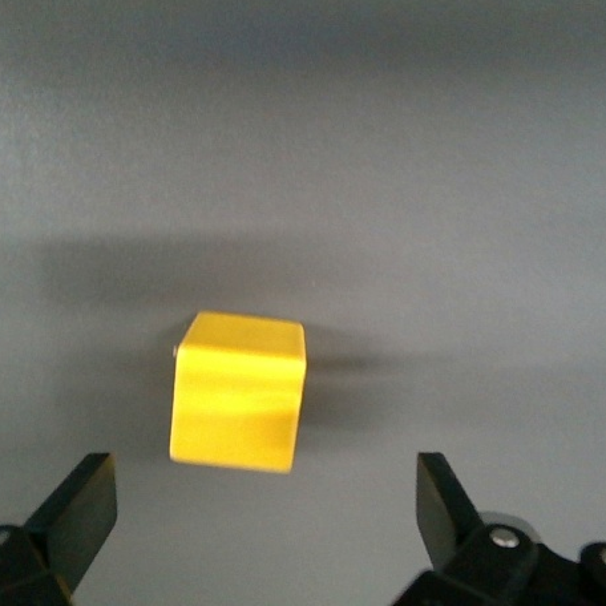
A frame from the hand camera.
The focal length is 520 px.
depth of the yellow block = 195 millimetres
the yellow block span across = 49 millimetres
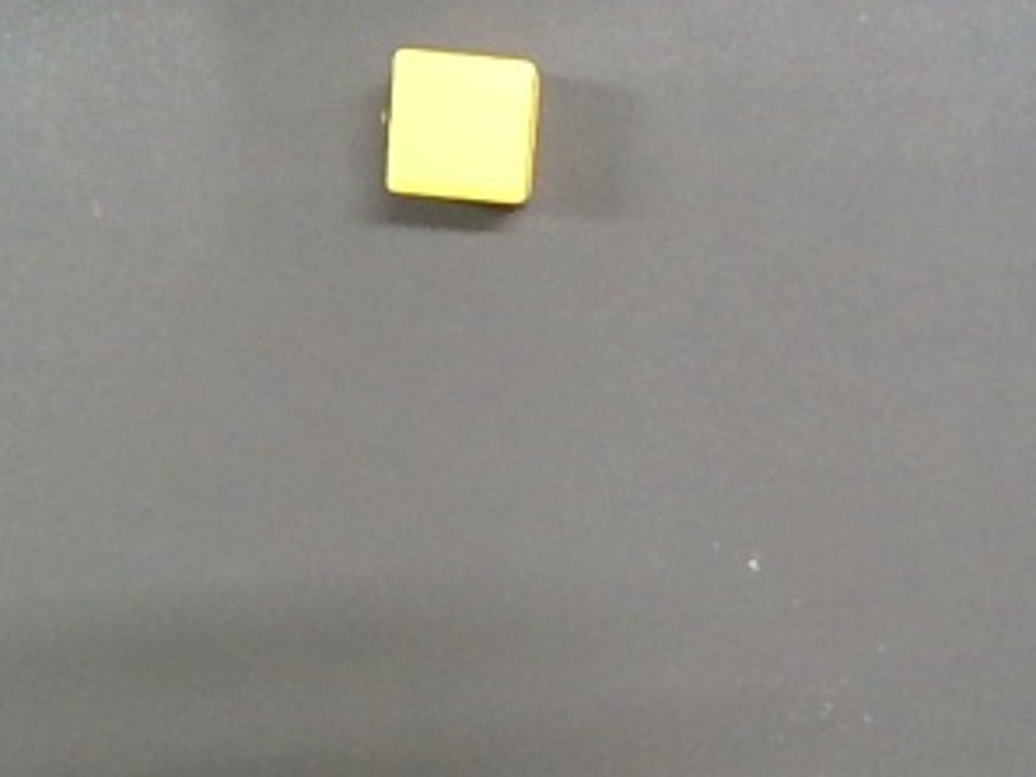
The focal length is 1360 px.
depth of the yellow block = 485 millimetres
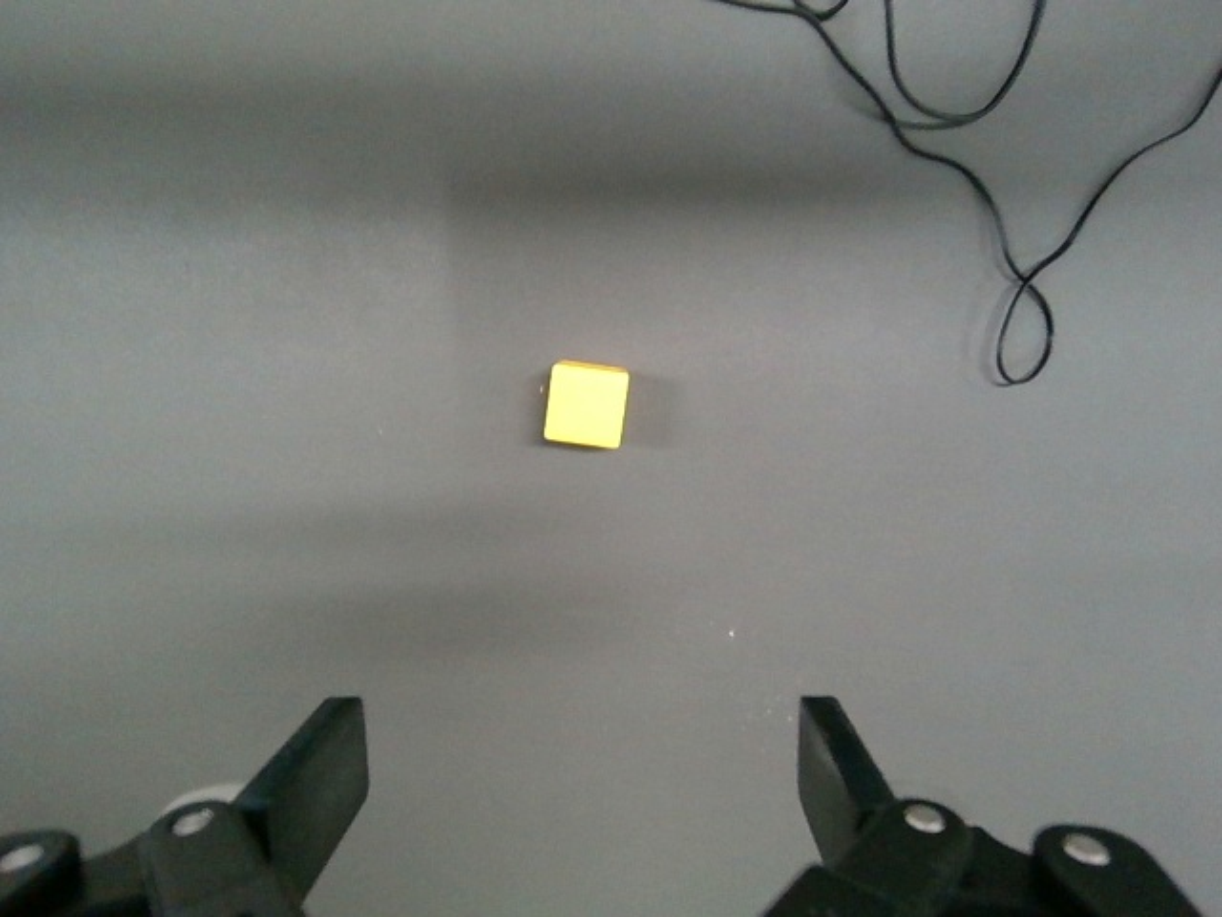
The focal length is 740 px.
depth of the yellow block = 486 millimetres
